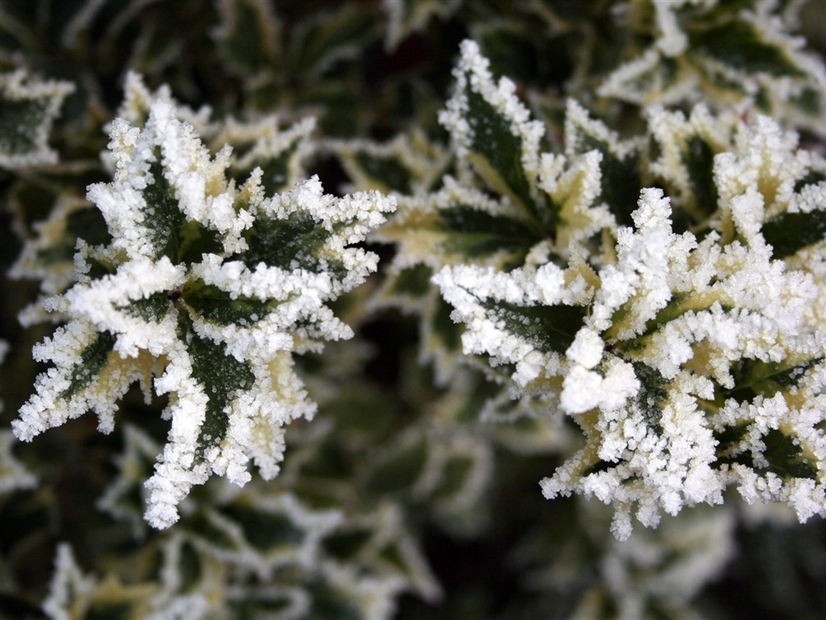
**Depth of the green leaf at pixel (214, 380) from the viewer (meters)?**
Around 0.252 m

